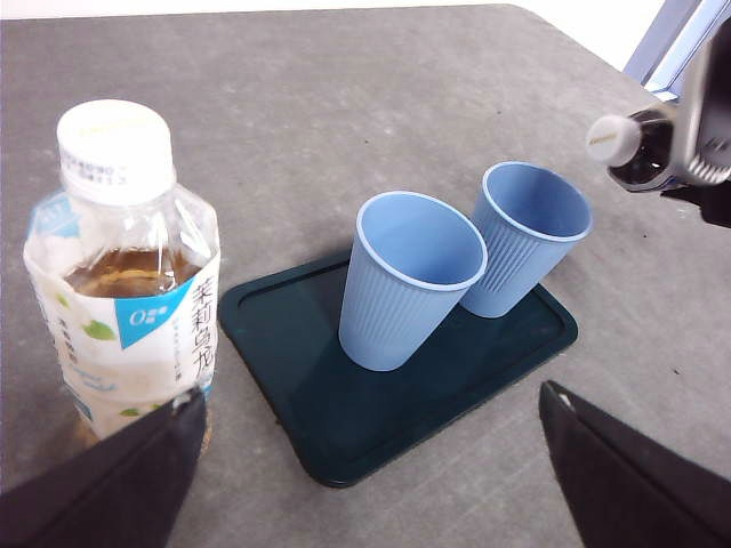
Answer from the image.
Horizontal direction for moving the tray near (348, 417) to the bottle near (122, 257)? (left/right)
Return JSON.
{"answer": "left"}
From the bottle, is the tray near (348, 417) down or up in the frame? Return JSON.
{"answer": "down"}
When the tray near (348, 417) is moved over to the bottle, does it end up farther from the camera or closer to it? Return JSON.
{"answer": "closer"}
